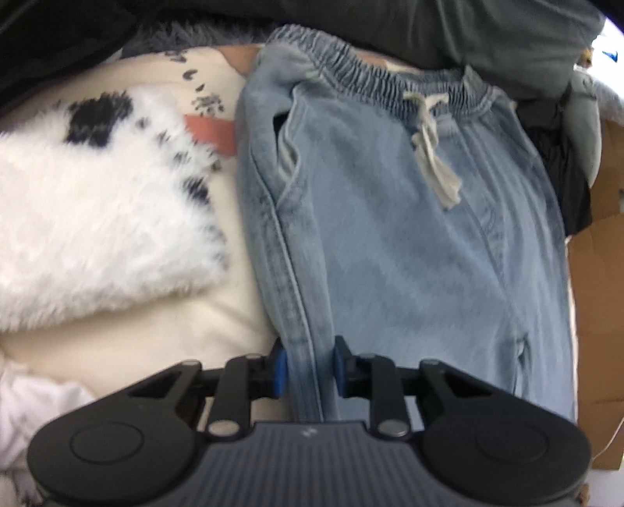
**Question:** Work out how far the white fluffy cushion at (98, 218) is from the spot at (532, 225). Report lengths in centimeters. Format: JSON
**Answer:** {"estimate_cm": 45.6}

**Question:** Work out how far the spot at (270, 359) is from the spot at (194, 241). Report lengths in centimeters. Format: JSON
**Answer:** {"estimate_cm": 6.0}

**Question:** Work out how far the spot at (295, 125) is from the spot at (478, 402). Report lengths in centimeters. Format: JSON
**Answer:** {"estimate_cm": 16.8}

